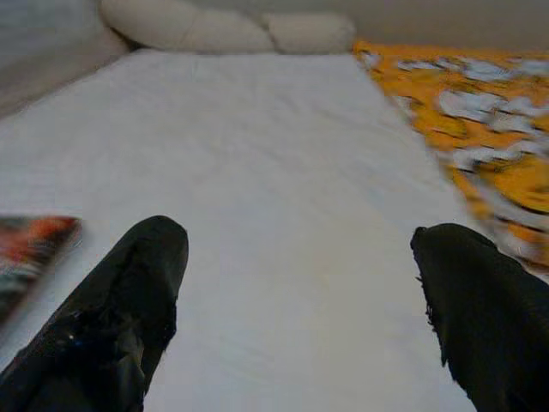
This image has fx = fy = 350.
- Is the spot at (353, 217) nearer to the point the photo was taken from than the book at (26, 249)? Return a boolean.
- False
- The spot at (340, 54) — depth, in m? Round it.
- 1.04 meters
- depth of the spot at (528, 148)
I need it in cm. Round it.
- 51 centimeters
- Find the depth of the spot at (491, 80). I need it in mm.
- 828 millimeters
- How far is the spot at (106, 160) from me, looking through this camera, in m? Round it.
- 0.50 meters
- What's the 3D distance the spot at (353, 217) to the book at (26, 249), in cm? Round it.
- 34 centimeters
